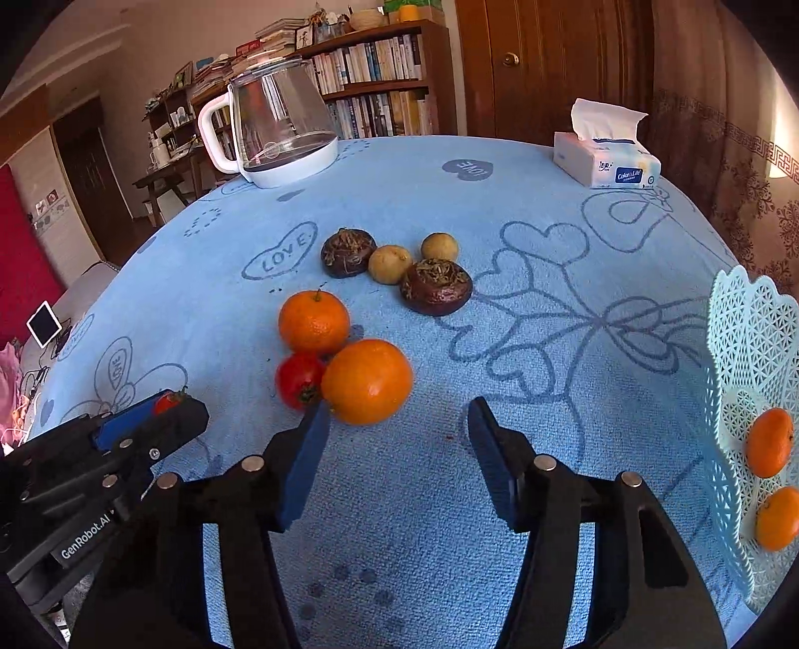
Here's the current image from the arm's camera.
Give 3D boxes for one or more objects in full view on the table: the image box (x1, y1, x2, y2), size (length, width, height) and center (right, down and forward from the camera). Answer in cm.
- brown water chestnut: [400, 258, 473, 316], [4.1, 2.8, 2.0], [2.2, -2.0, 17.8] cm

